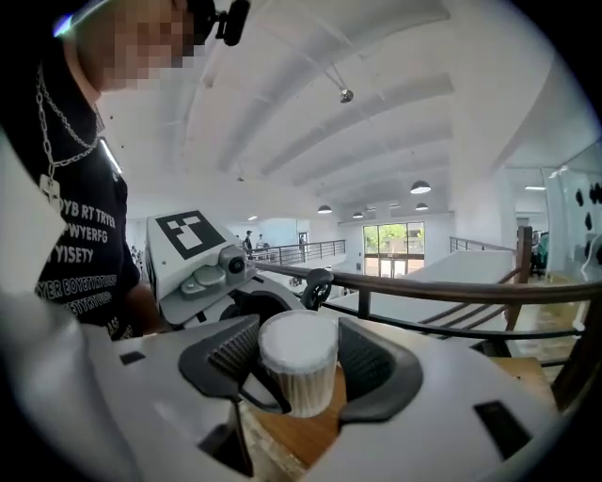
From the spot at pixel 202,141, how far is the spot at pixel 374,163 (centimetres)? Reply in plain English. I'd say 477 cm.
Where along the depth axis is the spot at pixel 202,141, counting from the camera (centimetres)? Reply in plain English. That's 242 cm.
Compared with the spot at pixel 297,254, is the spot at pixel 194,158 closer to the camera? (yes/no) yes
